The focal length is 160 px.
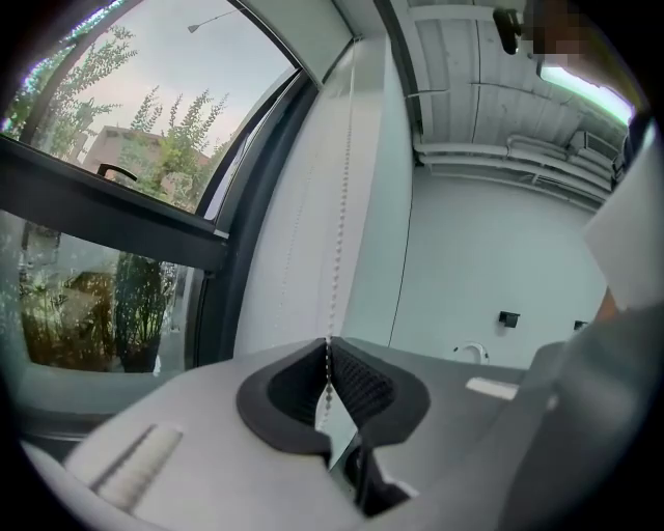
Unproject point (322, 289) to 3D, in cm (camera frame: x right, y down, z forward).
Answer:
(-0.8, 3.8, 21.4)

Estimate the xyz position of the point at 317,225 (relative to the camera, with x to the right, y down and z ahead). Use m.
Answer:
(-0.016, -0.058, 0.241)

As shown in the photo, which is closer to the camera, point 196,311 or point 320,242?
point 320,242

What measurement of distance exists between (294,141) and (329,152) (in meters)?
0.15

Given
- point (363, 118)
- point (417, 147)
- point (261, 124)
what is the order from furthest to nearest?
point (417, 147) → point (261, 124) → point (363, 118)

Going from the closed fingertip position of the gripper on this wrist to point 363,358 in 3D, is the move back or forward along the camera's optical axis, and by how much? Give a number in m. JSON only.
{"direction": "back", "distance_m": 0.035}

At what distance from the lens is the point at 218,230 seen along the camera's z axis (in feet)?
0.89

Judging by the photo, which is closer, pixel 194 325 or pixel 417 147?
pixel 194 325

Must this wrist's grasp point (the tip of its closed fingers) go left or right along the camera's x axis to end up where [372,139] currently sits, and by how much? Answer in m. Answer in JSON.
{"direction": "right", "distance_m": 0.068}

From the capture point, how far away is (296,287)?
23.9 cm

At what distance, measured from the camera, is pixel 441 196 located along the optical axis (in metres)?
1.49

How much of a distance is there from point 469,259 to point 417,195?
910 millimetres

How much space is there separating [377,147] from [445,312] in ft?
5.21

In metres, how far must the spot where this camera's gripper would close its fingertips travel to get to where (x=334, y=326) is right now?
0.09

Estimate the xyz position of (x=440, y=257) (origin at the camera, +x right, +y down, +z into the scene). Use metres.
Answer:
(1.130, -0.047, 1.378)

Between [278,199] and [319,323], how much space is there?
260 millimetres

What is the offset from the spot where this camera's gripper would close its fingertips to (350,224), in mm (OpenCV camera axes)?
(23, -106, 101)

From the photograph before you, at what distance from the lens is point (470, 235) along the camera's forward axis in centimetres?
128.4

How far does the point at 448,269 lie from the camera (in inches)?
52.04

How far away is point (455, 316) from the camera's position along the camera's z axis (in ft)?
3.88

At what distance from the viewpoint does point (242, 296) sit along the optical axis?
11.82 inches

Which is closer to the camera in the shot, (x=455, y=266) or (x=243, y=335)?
(x=243, y=335)

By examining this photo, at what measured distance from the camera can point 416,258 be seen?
1.47 metres

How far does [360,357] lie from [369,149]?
280 millimetres

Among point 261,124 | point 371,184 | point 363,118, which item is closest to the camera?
point 371,184

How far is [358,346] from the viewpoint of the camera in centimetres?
8.9

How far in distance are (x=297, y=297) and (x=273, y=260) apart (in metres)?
0.09
